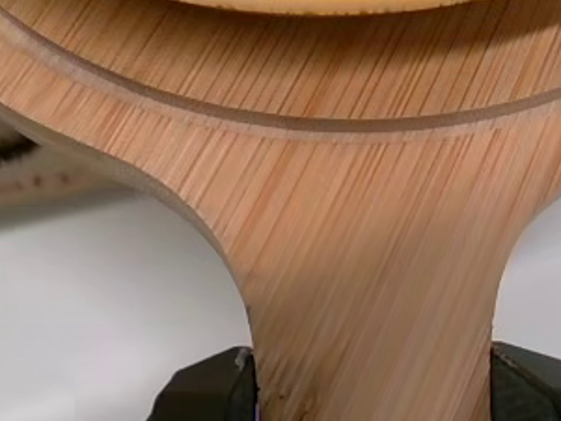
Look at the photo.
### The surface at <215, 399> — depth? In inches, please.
around 3.0 in

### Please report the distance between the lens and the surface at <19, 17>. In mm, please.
around 114 mm

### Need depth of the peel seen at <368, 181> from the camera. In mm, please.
around 102 mm

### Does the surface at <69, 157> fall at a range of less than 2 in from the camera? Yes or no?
no

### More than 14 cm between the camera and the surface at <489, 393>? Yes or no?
no

